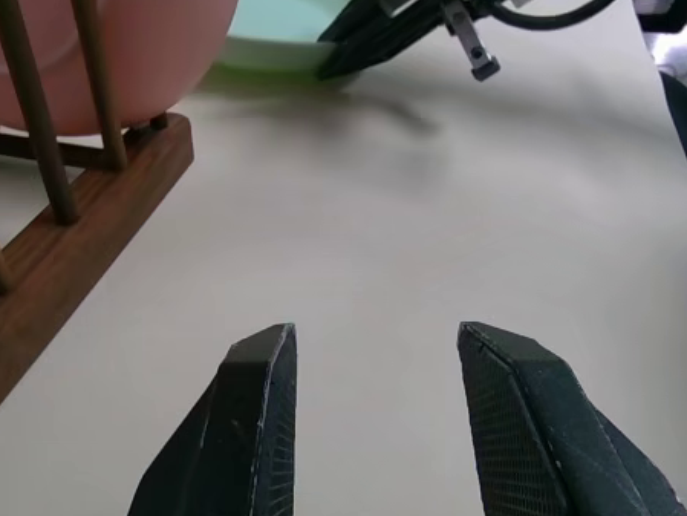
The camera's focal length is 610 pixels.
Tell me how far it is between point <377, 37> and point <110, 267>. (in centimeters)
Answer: 19.8
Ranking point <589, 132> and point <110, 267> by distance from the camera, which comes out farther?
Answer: point <589, 132>
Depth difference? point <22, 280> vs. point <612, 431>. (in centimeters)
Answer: 11.7
